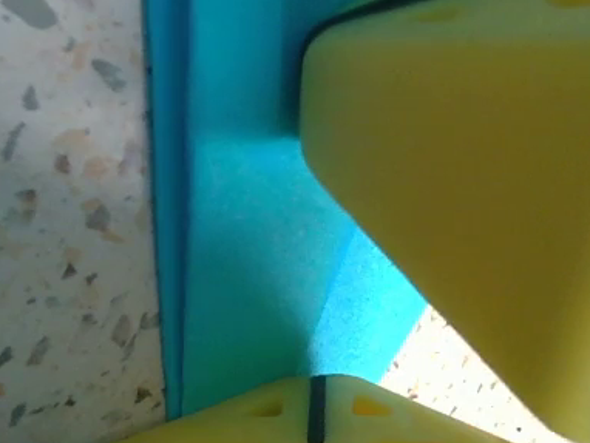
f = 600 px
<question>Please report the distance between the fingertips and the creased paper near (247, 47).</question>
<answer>2.2 in</answer>
